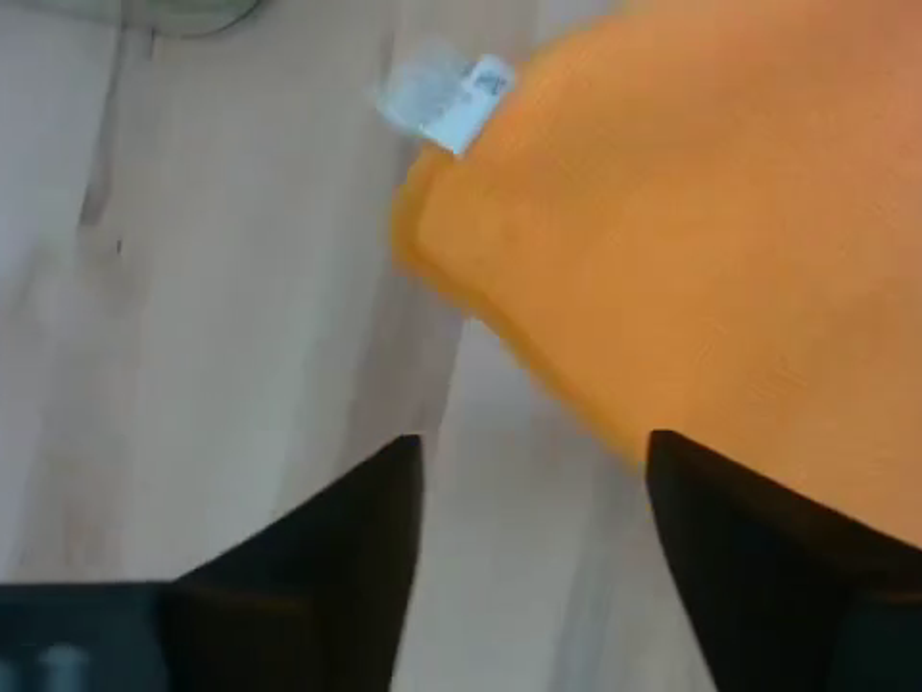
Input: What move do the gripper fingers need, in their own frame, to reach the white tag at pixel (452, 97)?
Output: Move 1.6 cm to the left, 6.3 cm up and 8.4 cm forward.
